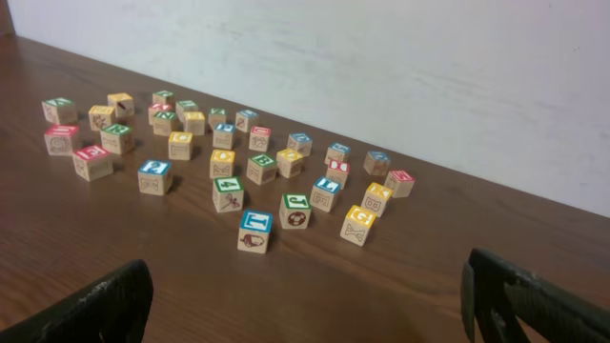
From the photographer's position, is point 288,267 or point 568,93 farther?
point 568,93

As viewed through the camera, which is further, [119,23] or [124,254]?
[119,23]

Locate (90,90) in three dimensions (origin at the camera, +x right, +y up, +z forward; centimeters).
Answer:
(-41.6, 15.7, 60.1)

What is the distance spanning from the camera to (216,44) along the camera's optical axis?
0.642 metres

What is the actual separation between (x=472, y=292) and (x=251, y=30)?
0.621m

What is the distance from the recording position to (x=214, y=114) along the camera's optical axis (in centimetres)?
53.5

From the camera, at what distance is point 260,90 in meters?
0.657

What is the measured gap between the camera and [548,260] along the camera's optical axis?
0.410 m

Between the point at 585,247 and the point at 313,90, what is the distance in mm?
511

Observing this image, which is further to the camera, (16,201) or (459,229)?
(459,229)

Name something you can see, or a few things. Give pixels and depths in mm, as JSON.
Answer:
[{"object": "yellow-faced cube", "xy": [359, 226], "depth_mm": 355}, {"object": "blue-edged cube", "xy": [254, 232], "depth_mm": 310}]

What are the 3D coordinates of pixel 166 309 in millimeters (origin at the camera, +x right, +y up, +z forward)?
(-112, -115, 255)

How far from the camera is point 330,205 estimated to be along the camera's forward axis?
404mm

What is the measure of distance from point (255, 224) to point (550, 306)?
0.272m

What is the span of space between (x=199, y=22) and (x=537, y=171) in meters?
0.710

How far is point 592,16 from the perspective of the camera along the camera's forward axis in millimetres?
439

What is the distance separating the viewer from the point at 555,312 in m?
0.063

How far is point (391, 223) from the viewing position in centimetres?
41.4
